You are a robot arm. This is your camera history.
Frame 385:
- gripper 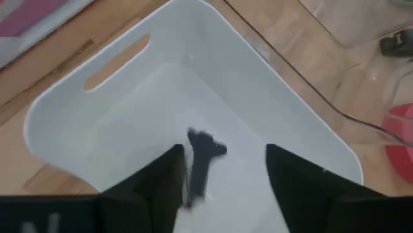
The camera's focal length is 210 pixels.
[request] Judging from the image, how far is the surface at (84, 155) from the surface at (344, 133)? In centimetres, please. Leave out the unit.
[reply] 30.1
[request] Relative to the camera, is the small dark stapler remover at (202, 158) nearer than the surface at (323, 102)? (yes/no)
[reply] Yes
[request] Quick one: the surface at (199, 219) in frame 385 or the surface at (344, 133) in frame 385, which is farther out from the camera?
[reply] surface at (344, 133) in frame 385
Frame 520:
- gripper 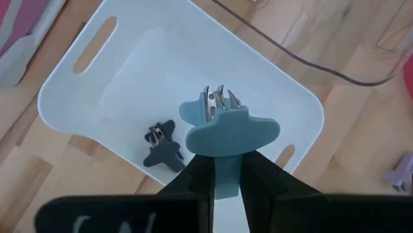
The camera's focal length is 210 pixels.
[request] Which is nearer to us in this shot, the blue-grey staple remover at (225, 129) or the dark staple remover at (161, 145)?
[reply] blue-grey staple remover
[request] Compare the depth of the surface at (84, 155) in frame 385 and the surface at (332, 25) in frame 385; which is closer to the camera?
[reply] surface at (84, 155) in frame 385
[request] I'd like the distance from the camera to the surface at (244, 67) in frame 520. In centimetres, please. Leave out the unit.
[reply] 24.3
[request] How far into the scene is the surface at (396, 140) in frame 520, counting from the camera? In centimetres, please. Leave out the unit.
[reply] 26.6
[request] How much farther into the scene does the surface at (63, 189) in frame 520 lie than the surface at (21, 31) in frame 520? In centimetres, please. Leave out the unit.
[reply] 3.7
